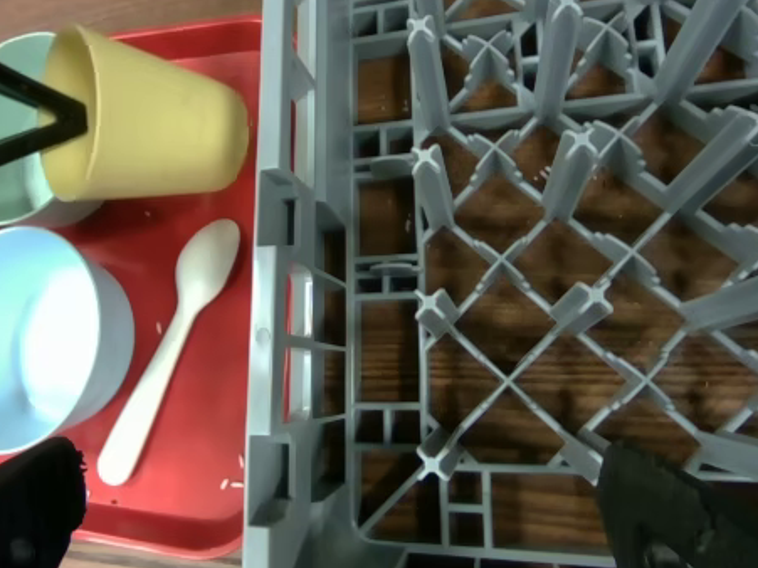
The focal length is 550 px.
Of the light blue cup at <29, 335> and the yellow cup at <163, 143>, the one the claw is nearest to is the yellow cup.
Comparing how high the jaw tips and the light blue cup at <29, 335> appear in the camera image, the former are lower.
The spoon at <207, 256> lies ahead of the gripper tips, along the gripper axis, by 20.5 cm.
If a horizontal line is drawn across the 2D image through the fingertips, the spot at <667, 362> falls above it.
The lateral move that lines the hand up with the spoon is 7.4 cm to the left.
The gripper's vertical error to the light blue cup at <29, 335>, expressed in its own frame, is 10.7 cm down.
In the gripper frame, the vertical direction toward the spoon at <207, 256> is down.
